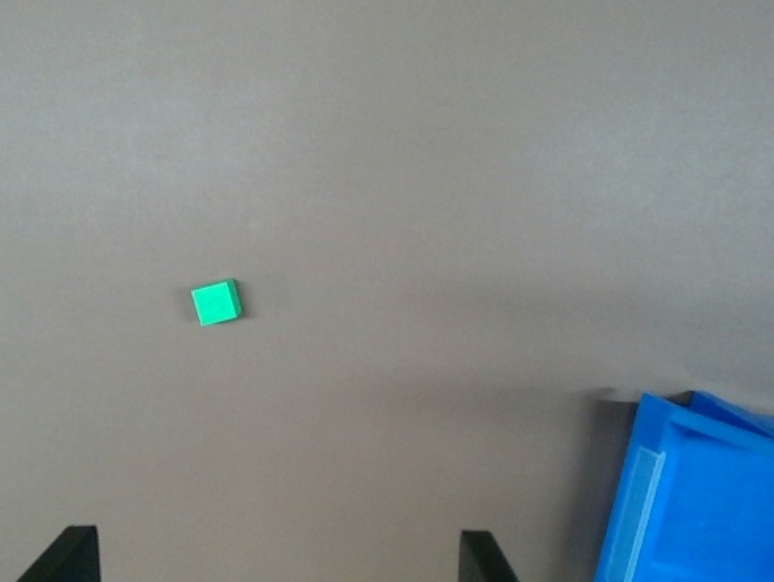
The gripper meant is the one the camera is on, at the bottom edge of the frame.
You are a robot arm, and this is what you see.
Give me the in-plane correction for aiming the gripper at the green cube located at <217, 302>. Answer: 8.6 cm to the left; 5.8 cm up
What's the along-axis gap between the gripper tips and the green cube located at <217, 302>? Answer: ~42.0 cm
